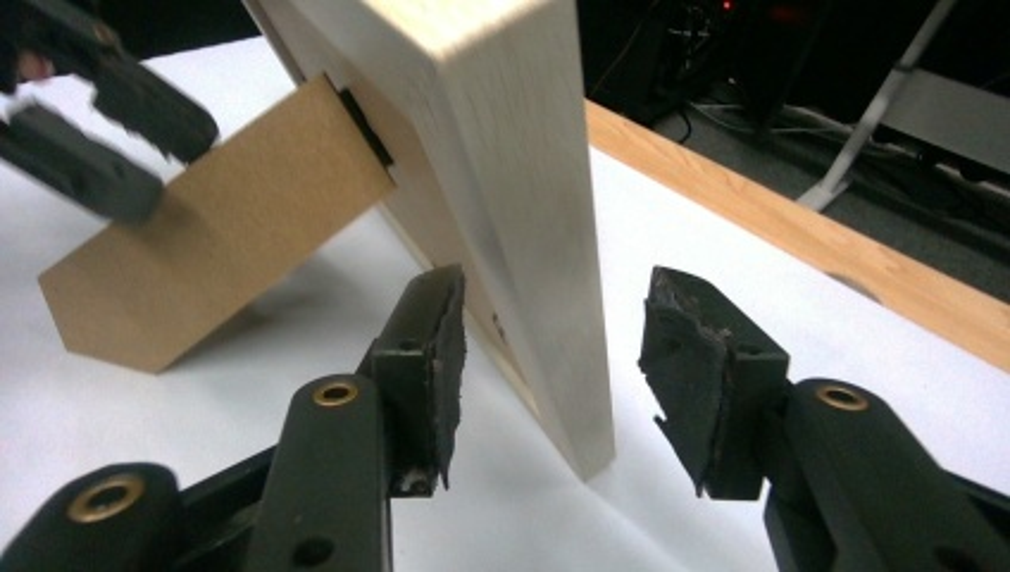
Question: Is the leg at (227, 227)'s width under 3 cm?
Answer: no

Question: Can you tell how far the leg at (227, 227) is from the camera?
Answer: 19.6 cm

